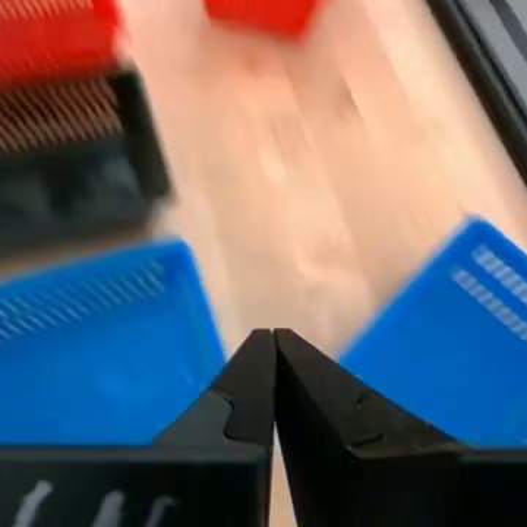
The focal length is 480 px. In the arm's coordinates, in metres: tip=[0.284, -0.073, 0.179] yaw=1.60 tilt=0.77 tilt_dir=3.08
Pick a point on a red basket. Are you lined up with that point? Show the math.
Red basket: at (62, 35)
Spot straight below the gripper: (219, 424)
Offset right in the picture ≈ -0.111 m
Offset up in the picture ≈ 0.241 m
Picture right, in the arm's axes = (cos(yaw), sin(yaw)) = (cos(1.60), sin(1.60)) = (-0.029, 1.000)
Picture up, in the arm's axes = (-sin(yaw), cos(yaw)) = (-1.000, -0.029)
Move = offset right * picture right + offset up * picture up = -0.111 * (-0.029, 1.000) + 0.241 * (-1.000, -0.029) = (-0.238, -0.118) m
Goal = tip + move = (0.284, -0.073) + (-0.238, -0.118) = (0.046, -0.191) m
Length of the move = sqrt((-0.238)^2 + (-0.118)^2) = 0.266 m
Lined up (within 0.02 m)? 0.266 >= 0.02, so no
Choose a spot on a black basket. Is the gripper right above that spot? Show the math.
Black basket: at (32, 161)
Spot straight below the gripper: (219, 424)
Offset right in the picture ≈ -0.134 m
Offset up in the picture ≈ 0.175 m
Picture right, in the arm's axes = (cos(yaw), sin(yaw)) = (cos(1.60), sin(1.60)) = (-0.029, 1.000)
Picture up, in the arm's axes = (-sin(yaw), cos(yaw)) = (-1.000, -0.029)
Move = offset right * picture right + offset up * picture up = -0.134 * (-0.029, 1.000) + 0.175 * (-1.000, -0.029) = (-0.171, -0.139) m
Goal = tip + move = (0.284, -0.073) + (-0.171, -0.139) = (0.113, -0.212) m
Length of the move = sqrt((-0.171)^2 + (-0.139)^2) = 0.220 m
Lined up (within 0.02 m)? 0.220 >= 0.02, so no
